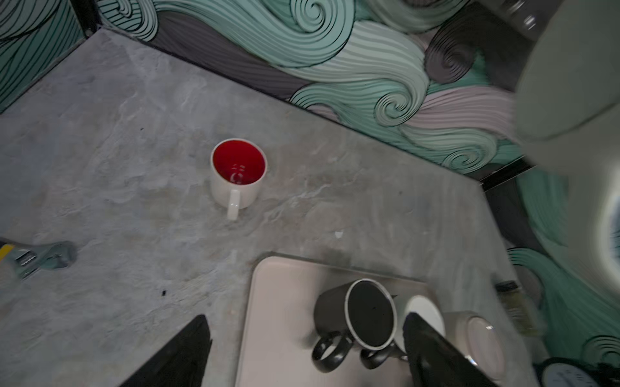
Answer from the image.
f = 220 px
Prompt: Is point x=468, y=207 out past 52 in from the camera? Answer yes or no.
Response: No.

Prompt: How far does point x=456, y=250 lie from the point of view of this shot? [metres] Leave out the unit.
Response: 0.555

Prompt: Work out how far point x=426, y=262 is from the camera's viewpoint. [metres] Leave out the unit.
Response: 0.496

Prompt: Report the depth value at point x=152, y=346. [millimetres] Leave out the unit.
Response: 264

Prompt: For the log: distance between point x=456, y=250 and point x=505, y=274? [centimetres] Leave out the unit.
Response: 17.0

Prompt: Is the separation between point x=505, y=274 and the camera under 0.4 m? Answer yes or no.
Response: No.

